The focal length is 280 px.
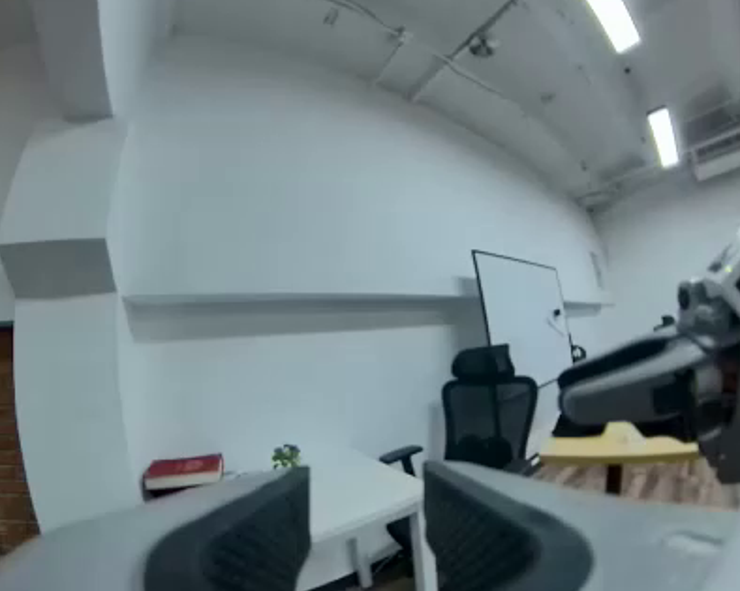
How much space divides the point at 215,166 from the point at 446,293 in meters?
1.271

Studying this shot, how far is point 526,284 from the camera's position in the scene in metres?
1.738

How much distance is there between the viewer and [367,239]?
1348 mm

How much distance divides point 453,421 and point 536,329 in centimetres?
86.0

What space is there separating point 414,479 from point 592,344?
3.208m

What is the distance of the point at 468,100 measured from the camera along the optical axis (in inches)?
76.60

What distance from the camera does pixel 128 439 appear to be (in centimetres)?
64.6

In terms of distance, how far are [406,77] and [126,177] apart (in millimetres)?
1806

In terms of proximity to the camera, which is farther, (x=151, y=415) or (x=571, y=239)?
(x=571, y=239)

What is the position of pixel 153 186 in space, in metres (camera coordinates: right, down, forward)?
(-0.827, -0.445, 0.908)

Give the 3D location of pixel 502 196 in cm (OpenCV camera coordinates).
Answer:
(108.0, -83.0, 219.4)

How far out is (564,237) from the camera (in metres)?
2.750

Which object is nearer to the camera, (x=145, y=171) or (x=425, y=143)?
(x=145, y=171)

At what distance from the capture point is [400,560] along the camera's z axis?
3.562 ft

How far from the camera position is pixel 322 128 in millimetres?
1406

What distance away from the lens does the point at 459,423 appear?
1283 mm

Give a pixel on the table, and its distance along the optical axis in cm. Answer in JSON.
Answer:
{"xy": [357, 501], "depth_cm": 66.3}

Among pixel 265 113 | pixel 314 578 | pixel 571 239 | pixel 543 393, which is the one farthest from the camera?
pixel 571 239
